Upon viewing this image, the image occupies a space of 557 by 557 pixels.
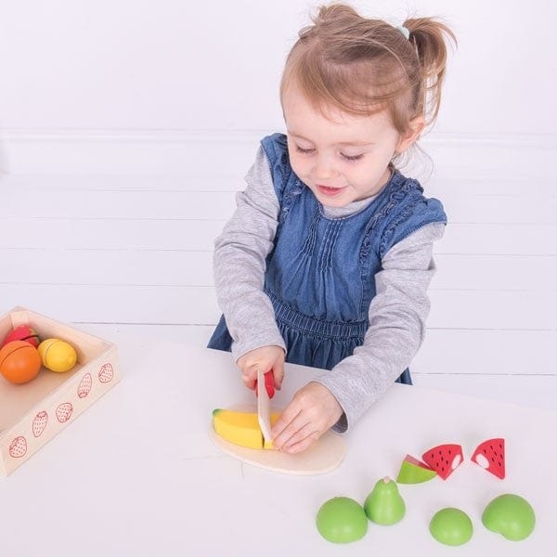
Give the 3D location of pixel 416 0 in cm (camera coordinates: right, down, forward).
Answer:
(44, -89, 238)

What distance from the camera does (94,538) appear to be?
0.69 metres

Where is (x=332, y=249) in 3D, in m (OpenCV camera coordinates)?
(0.08, -0.04, 1.14)

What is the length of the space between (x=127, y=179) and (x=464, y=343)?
1358mm

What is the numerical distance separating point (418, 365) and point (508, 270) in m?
0.53

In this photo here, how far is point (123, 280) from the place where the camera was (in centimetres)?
206

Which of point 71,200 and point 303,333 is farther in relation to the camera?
point 71,200

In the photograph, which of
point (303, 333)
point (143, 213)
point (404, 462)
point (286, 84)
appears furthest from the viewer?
point (143, 213)

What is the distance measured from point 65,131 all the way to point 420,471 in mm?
2188

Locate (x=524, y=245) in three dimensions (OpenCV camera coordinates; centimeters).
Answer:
(76, -10, 229)

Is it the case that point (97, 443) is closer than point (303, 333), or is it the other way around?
point (97, 443)

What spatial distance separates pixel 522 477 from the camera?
777 millimetres

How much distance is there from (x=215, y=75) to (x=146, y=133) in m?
0.33

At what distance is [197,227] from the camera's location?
232 centimetres

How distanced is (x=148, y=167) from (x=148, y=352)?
1838 mm

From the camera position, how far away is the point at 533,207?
253 centimetres

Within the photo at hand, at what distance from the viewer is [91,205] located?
2.44 metres

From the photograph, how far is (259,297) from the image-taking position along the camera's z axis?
1.04 m

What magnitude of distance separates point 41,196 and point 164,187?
1.36ft

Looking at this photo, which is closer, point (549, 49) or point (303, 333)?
point (303, 333)

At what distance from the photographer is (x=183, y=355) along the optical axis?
94 centimetres

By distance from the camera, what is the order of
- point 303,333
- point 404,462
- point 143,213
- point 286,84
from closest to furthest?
point 404,462
point 286,84
point 303,333
point 143,213

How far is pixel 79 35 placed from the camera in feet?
8.01
